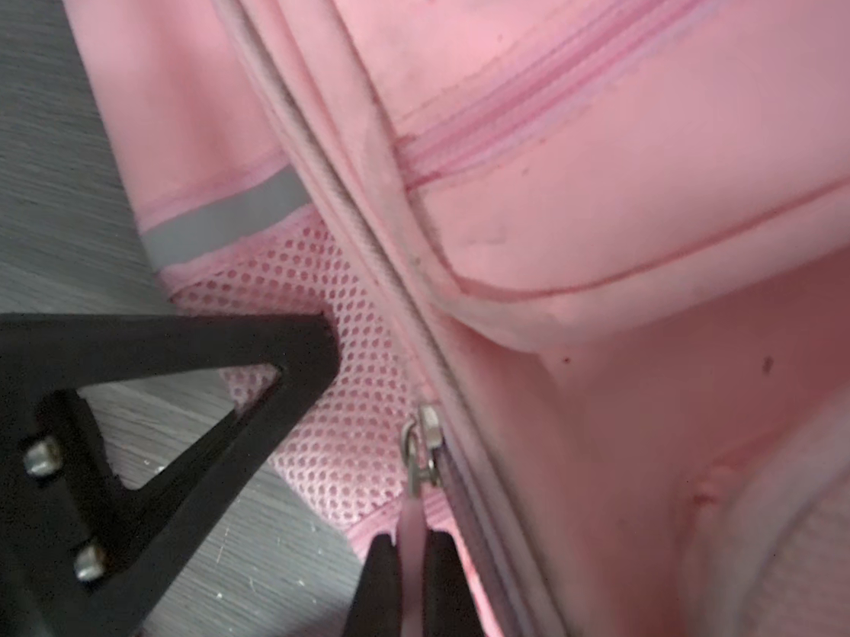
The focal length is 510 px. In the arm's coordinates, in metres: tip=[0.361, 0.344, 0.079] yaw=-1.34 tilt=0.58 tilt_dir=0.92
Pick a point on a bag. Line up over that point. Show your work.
Bag: pixel (650, 100)
Where the gripper would land: (443, 506)
Gap right in the picture ≈ 0.039 m
Gap up in the picture ≈ 0.073 m
Picture right, in the arm's axes = (cos(yaw), sin(yaw)) = (cos(-1.34), sin(-1.34)) = (0.229, -0.973)
Picture up, in the arm's axes = (-sin(yaw), cos(yaw)) = (0.973, 0.229)
Move = gap right × picture right + gap up × picture up = 0.039 × (0.229, -0.973) + 0.073 × (0.973, 0.229) = (0.080, -0.021) m
Target = tip + move = (0.361, 0.344) + (0.080, -0.021) = (0.441, 0.323) m
Length of the move = √(0.080² + (-0.021)²) = 0.083 m
Already lined up (within 0.02 m)? 0.083 ≥ 0.02, so no
